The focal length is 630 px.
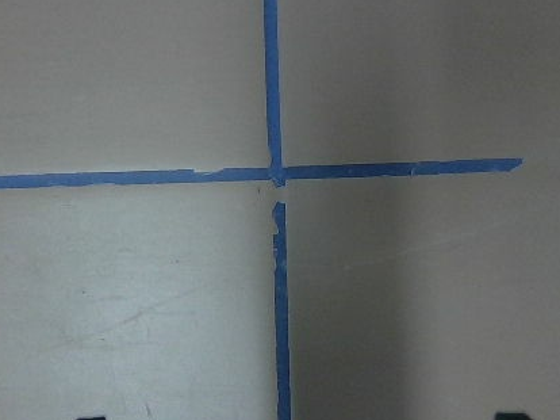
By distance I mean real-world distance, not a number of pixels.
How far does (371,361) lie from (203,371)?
13.0cm

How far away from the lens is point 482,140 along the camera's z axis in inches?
18.90

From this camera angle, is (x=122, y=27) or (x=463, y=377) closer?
(x=122, y=27)

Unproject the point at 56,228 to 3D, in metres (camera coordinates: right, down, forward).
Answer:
(-0.171, 0.014, 0.471)

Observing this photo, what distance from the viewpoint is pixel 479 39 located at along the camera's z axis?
474mm

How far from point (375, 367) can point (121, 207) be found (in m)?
0.231

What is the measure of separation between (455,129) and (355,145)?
76mm

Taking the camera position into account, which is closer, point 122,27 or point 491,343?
point 122,27

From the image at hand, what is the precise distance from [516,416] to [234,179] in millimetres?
349

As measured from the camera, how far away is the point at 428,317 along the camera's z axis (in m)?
0.489

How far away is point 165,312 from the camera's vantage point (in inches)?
18.87

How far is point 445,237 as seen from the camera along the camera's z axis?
485 mm

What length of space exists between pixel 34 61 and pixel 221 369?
27.3 cm

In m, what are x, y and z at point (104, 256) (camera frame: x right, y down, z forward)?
(-0.134, 0.036, 0.474)

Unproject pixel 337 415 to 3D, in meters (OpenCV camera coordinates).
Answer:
(0.044, 0.159, 0.492)

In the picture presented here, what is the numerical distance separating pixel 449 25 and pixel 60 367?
1.292 feet

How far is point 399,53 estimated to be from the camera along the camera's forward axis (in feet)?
1.550

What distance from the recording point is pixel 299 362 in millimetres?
487

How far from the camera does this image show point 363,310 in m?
0.486

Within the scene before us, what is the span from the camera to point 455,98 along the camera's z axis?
47.7 cm
